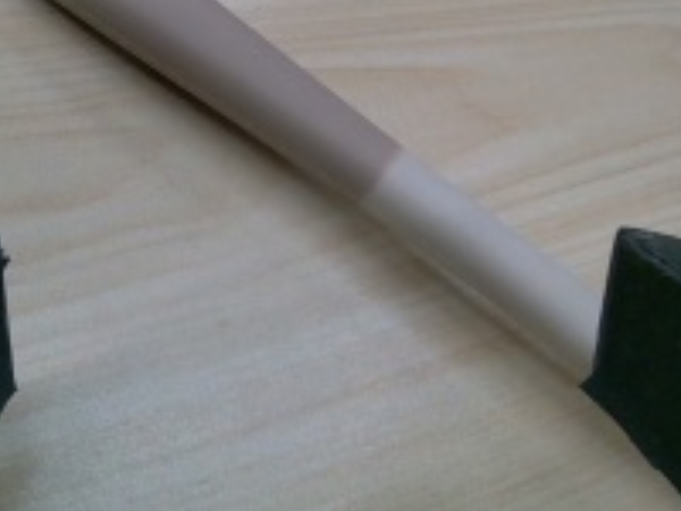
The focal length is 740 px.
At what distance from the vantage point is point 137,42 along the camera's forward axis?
0.486 ft

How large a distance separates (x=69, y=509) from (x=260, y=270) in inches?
2.15

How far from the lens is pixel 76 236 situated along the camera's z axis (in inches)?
5.29

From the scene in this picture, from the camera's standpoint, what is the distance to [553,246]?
16.7 centimetres

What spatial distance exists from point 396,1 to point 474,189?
5.7cm

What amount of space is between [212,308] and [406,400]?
3.9 centimetres

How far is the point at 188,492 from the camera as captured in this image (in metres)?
0.120

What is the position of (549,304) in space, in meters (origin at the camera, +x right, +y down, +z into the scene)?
(0.038, 0.009, 0.143)

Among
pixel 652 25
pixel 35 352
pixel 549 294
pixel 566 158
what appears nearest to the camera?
pixel 35 352

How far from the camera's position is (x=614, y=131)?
19.1 centimetres

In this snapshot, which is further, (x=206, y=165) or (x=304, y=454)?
(x=206, y=165)

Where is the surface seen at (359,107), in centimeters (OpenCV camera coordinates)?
(0.4, -3.4, 17.0)

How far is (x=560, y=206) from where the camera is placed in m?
0.174

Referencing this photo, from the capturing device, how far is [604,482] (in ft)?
0.476

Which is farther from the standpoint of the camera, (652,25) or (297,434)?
(652,25)

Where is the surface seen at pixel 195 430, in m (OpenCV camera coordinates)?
(-0.025, 0.030, 0.125)

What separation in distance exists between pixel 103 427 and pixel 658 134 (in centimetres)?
15.1

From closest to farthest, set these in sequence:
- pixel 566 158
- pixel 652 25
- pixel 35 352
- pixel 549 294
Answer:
pixel 35 352, pixel 549 294, pixel 566 158, pixel 652 25

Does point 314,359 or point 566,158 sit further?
point 566,158

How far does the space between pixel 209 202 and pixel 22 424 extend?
55mm

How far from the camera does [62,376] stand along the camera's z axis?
0.122m

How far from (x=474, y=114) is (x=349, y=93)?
31 millimetres

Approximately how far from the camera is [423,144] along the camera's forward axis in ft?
0.558
